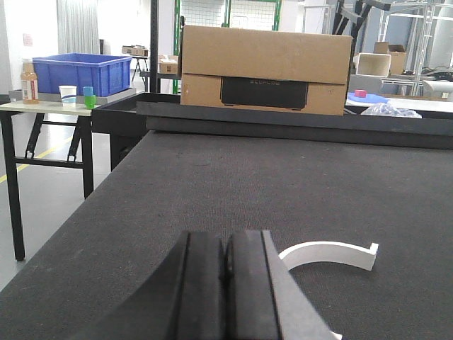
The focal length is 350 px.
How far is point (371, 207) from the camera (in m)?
0.566
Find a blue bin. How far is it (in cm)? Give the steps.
Location: (76, 75)
Edges: (34, 71), (129, 77)
Size in the image = sqrt((129 - 34)^2 + (77 - 71)^2) = 95 px
Physical size: about 42.1 cm
Depth = focal length * physical size / size in the image = 350 * 42.1 / 95 = 155.1 cm
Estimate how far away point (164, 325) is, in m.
0.070
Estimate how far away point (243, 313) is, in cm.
7.5
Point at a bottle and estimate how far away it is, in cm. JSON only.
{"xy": [28, 82], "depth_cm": 135.2}
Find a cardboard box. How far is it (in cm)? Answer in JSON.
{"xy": [265, 69], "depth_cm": 93.1}
